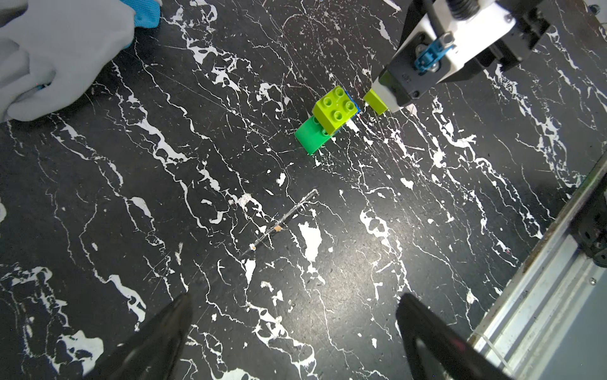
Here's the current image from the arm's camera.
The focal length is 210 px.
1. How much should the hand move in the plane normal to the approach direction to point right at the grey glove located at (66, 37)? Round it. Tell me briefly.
Move 22 cm to the left and 12 cm up.
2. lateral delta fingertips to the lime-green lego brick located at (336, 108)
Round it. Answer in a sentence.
Measured left/right from the fingertips, the lime-green lego brick located at (336, 108) sits 4 cm to the right.
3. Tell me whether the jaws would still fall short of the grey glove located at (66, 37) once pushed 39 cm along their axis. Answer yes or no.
no
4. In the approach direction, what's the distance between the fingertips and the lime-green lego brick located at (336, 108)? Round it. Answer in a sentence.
Along the gripper's pointing direction, the lime-green lego brick located at (336, 108) lies ahead of the fingertips by 15 cm.
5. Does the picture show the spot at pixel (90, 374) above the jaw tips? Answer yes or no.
No.
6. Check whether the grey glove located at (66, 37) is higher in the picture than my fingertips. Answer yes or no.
Yes.
